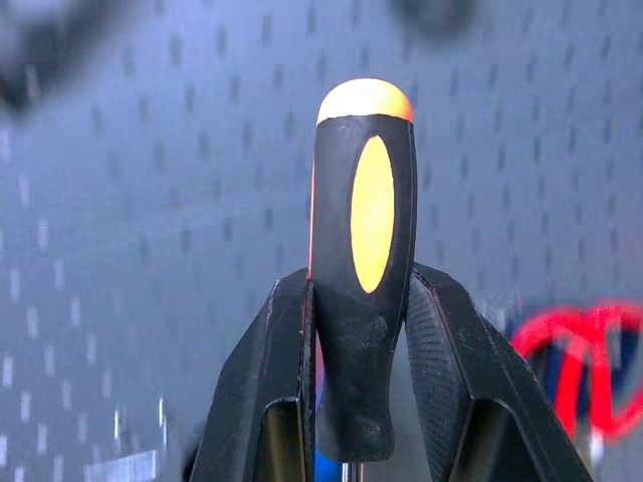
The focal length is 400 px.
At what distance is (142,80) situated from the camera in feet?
0.636

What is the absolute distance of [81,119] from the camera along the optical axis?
19.3cm

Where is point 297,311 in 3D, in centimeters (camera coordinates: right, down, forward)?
(-0.4, 1.3, 7.7)

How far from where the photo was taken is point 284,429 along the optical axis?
0.204ft

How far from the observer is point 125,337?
0.207 metres

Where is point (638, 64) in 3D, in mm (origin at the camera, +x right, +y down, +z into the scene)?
(181, -102, 223)

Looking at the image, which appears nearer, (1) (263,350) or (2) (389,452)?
(1) (263,350)

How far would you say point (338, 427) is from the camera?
0.092 metres

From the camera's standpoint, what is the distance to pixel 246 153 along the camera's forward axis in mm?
203

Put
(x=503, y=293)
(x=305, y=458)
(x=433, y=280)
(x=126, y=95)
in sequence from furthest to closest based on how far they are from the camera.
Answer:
1. (x=503, y=293)
2. (x=126, y=95)
3. (x=433, y=280)
4. (x=305, y=458)

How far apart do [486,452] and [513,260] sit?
19.2 centimetres

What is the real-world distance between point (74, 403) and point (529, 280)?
264mm

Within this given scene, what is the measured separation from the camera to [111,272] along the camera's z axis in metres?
0.203

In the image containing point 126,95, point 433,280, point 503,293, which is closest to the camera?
point 433,280

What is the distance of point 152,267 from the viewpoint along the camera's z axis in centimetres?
20.6

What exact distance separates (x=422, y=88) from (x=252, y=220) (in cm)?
11.5

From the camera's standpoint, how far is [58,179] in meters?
0.195

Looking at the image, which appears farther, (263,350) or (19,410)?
(19,410)

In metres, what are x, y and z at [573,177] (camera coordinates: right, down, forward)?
(0.148, -0.039, 0.229)

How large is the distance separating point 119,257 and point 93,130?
0.212ft

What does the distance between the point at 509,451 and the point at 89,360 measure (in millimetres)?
213

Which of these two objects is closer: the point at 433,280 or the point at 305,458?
the point at 305,458

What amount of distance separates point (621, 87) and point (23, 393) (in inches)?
14.57
